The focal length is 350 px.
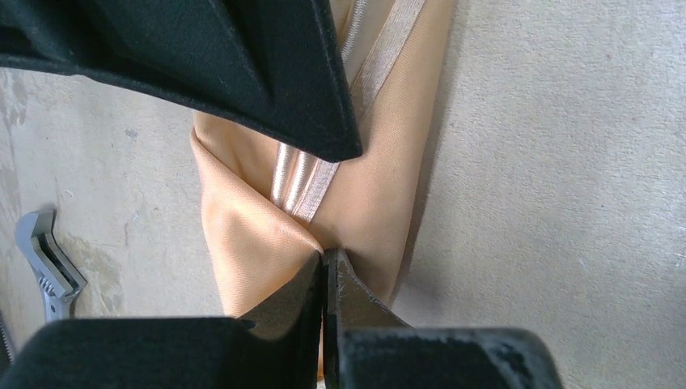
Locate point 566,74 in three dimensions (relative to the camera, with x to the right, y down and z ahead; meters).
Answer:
(0.067, -0.038, 0.106)

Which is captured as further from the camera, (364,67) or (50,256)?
(50,256)

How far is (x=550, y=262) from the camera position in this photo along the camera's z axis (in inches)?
4.73

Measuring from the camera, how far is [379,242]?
5.48 inches

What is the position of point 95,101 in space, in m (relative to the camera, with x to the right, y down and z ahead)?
(-0.156, -0.059, 0.212)

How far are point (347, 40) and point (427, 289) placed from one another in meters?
0.10

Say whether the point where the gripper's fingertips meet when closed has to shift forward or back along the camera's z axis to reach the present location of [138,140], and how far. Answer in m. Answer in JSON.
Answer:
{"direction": "forward", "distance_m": 0.053}

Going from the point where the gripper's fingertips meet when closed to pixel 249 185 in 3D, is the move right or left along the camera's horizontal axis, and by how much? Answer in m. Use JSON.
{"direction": "left", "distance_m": 0.034}

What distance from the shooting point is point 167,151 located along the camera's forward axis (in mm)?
193

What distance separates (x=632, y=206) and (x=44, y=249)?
36.3cm

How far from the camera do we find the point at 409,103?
121 mm

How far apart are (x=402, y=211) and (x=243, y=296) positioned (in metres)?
0.08

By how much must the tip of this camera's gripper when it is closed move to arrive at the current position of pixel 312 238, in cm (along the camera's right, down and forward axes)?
(-0.7, -0.8, -0.7)

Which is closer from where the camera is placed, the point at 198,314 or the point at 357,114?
the point at 357,114

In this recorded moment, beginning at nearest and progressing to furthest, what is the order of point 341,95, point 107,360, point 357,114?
1. point 107,360
2. point 341,95
3. point 357,114

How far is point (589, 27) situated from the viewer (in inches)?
3.99

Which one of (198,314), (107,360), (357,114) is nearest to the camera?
(107,360)

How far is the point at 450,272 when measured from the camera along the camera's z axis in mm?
136

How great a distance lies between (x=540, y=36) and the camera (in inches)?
4.21

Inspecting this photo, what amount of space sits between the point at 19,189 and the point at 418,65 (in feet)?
1.10

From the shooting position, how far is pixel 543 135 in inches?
4.44

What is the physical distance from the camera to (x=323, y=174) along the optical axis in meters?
0.13

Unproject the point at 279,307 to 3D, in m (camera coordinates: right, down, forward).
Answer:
(-0.017, 0.027, 0.086)

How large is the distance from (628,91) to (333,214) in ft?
0.34

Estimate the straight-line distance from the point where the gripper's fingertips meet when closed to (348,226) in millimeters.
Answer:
18

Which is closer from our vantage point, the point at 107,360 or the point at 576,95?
the point at 107,360

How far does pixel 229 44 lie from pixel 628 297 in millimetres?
143
